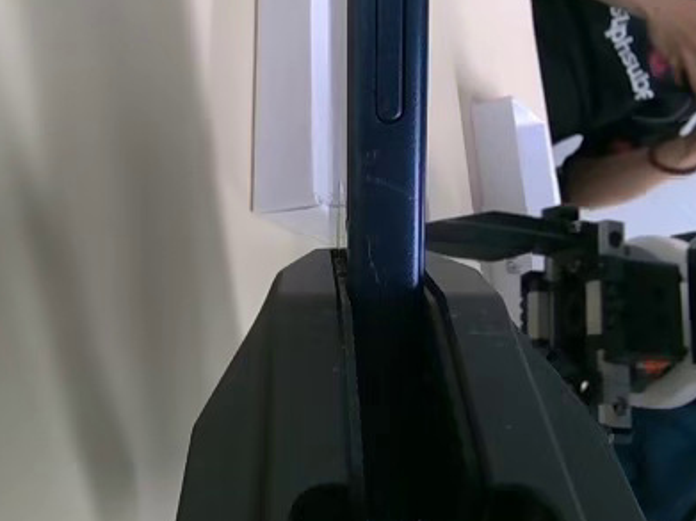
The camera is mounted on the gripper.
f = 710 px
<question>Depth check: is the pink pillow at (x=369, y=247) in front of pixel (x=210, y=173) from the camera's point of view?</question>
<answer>Can't see any pink pillow.</answer>
<question>How far off is pixel (x=346, y=384) from whoever took this picture, in inches? A rough figure will do. Just the number.</question>
<answer>3</answer>
<question>Pixel (x=305, y=381) closer than pixel (x=280, y=166)?</question>
<answer>Yes.</answer>
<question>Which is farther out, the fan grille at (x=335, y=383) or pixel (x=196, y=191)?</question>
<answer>No fan grille in view.</answer>
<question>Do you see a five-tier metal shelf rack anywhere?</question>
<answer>No.</answer>
<question>At which pixel can you see the phone, and how far away, in inches?</question>
<answer>(x=388, y=47), 3 in</answer>
